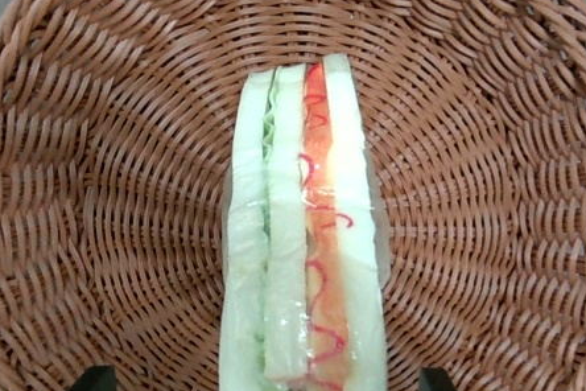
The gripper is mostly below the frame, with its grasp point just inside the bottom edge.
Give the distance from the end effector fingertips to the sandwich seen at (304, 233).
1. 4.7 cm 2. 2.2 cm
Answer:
1. 4.7 cm
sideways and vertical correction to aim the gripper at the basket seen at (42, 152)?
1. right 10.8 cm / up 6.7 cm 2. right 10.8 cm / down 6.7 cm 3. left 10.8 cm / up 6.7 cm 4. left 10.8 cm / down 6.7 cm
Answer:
3. left 10.8 cm / up 6.7 cm
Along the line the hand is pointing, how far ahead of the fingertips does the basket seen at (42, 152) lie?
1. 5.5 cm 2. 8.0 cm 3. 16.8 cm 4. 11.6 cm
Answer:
2. 8.0 cm
